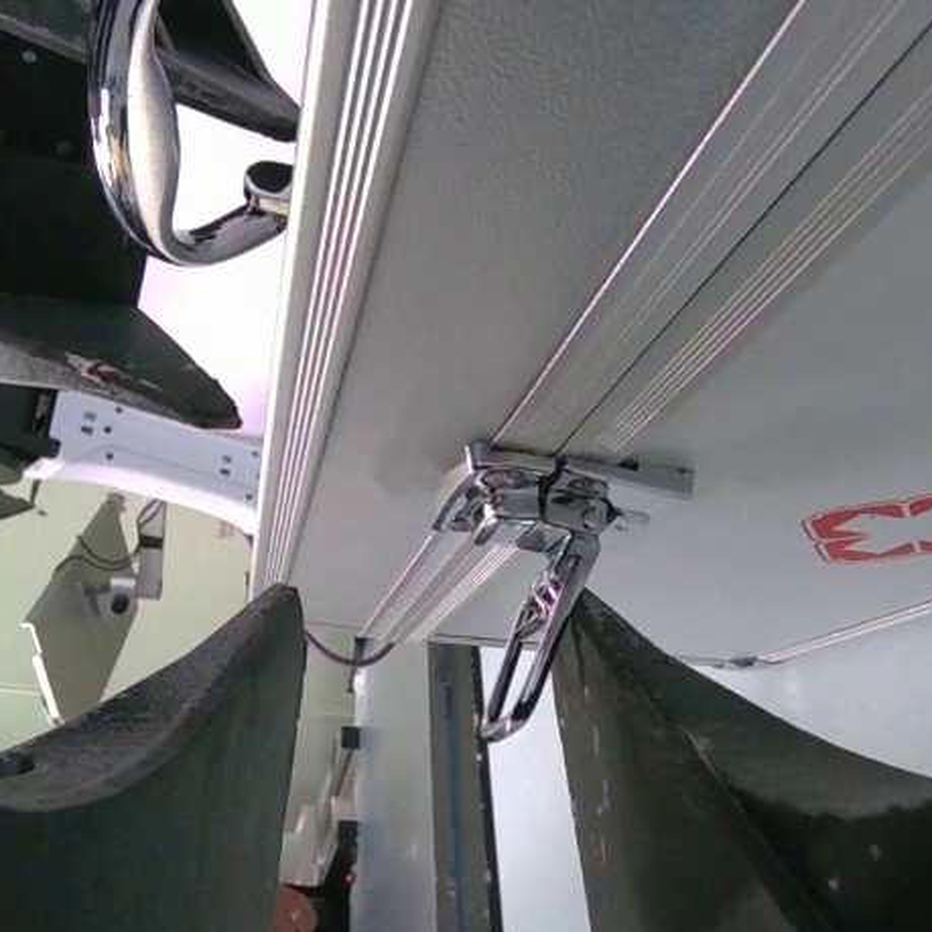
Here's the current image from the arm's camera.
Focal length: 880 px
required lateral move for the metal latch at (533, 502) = right
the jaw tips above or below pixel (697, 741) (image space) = above
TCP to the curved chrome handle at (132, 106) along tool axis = 60 millimeters
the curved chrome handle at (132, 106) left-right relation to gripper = left
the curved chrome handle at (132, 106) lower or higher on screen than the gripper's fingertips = higher
